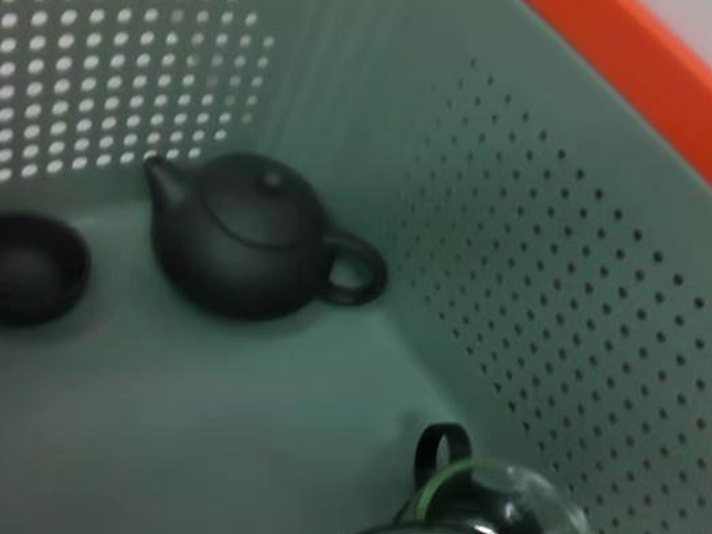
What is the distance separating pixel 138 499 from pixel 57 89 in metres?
0.152

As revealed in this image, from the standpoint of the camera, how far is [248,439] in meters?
0.328

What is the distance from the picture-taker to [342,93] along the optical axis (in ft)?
1.201

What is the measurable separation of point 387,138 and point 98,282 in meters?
0.136

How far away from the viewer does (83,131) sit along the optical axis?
1.091 ft

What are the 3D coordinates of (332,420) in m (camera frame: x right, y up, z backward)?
(-0.010, -0.064, -0.346)

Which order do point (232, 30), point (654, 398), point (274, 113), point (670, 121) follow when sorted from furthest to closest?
point (274, 113)
point (232, 30)
point (654, 398)
point (670, 121)

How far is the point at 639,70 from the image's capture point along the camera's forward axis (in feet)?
0.859

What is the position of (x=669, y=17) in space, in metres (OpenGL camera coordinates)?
(0.104, 0.083, -0.272)

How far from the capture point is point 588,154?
0.929ft

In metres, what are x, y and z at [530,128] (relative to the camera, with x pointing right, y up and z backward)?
(0.064, 0.050, -0.299)

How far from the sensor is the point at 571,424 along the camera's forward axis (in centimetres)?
32.2

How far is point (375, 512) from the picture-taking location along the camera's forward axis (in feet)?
1.070

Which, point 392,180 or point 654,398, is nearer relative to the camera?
point 654,398

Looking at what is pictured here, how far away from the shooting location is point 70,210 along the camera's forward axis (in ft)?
1.180

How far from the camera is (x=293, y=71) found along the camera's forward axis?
14.28 inches

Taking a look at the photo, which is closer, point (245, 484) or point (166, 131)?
point (245, 484)

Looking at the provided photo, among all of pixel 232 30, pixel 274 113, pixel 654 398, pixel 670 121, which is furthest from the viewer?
pixel 274 113

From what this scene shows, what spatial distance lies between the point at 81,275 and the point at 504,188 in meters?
0.168

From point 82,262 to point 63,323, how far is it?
25 mm

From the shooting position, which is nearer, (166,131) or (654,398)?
(654,398)

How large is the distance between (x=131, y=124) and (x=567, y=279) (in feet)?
0.611

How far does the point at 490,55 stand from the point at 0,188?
19.7cm
